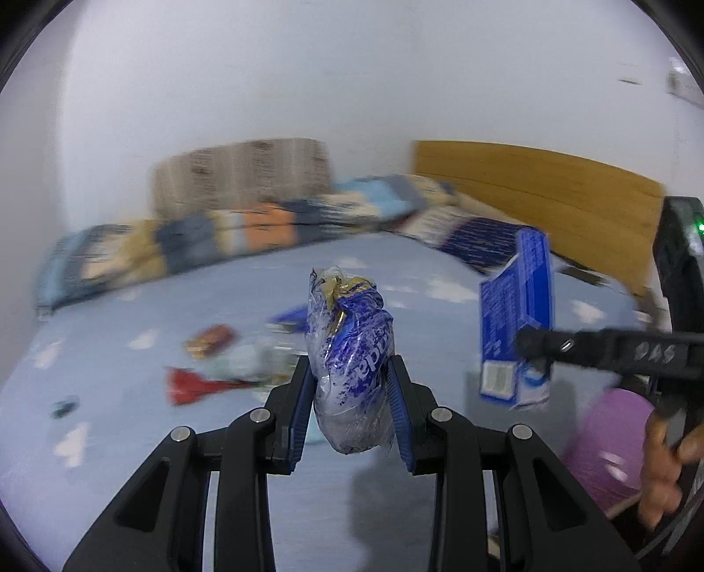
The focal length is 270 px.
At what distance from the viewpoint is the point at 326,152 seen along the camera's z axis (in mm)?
1219

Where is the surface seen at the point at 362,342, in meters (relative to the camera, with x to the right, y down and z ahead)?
(0.004, 0.019, 0.106)

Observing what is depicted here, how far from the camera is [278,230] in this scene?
0.894 meters

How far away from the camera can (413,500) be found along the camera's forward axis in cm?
22.2

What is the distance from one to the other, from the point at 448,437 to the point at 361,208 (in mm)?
983

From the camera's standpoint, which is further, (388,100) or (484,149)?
(388,100)

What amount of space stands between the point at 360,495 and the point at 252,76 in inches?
57.17

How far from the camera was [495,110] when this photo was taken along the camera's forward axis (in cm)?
89.4

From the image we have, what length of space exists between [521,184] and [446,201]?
343 mm

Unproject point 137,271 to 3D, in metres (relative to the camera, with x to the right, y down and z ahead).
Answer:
(-0.729, -0.072, 0.708)

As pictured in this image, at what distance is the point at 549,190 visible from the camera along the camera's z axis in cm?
77.1

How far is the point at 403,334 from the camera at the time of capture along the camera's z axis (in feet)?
1.602

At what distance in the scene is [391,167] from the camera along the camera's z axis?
4.647 ft

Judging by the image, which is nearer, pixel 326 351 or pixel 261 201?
pixel 326 351

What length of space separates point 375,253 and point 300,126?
773 millimetres

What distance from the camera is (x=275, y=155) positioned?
39.87 inches

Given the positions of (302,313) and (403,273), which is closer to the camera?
(302,313)

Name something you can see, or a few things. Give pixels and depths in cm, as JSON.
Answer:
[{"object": "red wrapper", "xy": [194, 385], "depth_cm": 34.8}, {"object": "bed", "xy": [396, 506], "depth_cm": 21.7}, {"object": "crumpled blue plastic bag", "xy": [352, 352], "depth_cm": 10.4}]
